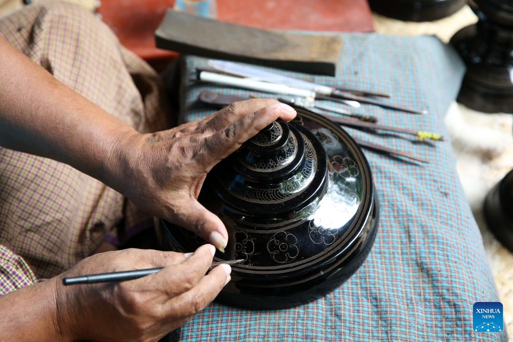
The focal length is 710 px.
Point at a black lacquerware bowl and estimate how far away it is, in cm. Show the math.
Location: (289, 213)
Edge pixels: (220, 301), (349, 136)
Size in the image = √((349 - 220)² + (301 - 136)²) = 209 px
Real size ≈ 22.2 cm
Depth = focal length × real size / size in the image = 710 × 22.2 / 209 = 75.4 cm
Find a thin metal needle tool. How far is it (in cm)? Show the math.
Location: (125, 274)
Edge pixels: (62, 282), (242, 260)
Size in the image = √((242 - 62)² + (282 - 260)²) = 181 px
Real size ≈ 16.1 cm
Depth = focal length × real size / size in the image = 710 × 16.1 / 181 = 63.2 cm
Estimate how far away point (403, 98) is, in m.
0.992
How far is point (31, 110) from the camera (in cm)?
79.2
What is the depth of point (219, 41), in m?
1.039
